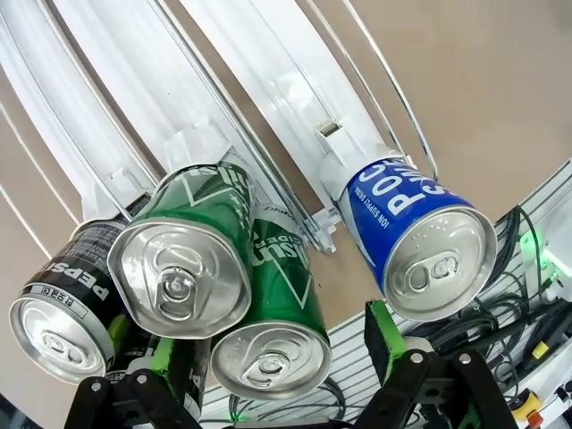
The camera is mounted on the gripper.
Q1. Can you tell me whether point (524, 32) or point (433, 264) is closer to the camera?
A1. point (433, 264)

Q2. Say which is more distant from the camera: point (182, 117) or point (418, 260).
A2. point (182, 117)

Q3. I want to know how far point (298, 82) is from the camera. In millimeters, please. Roughly is fine.
A3. 208 mm

Q4. For this photo, is point (290, 319) or point (553, 127) closer to the camera?
A4. point (290, 319)

